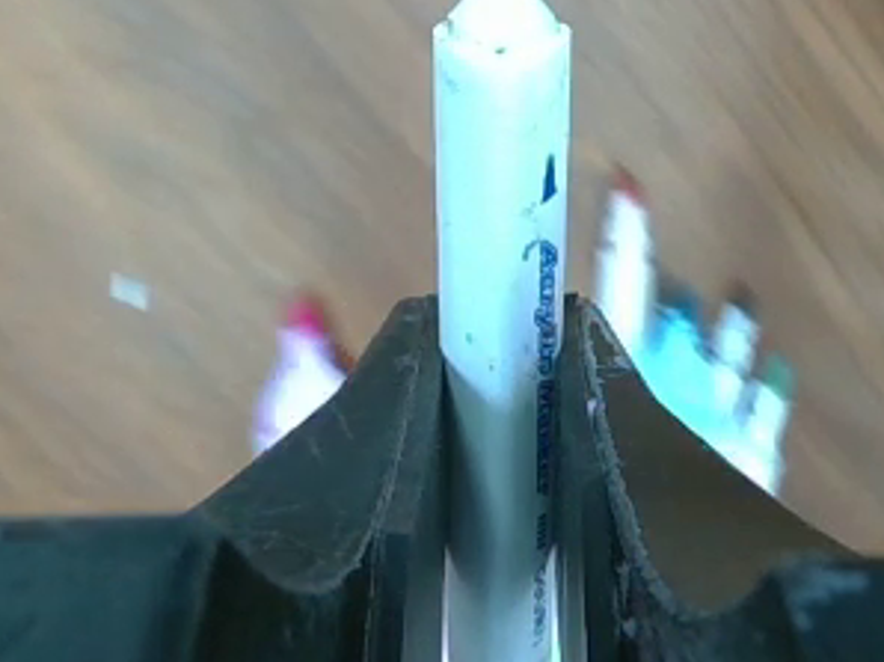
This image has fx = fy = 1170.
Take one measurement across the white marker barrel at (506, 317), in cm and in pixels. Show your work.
Real span ≈ 1.2 cm
Opposite edges: (440, 317), (559, 317)
Span in pixels = 559 − 440 = 119 px
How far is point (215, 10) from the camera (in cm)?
23.2
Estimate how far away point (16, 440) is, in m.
0.242
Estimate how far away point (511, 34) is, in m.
0.106
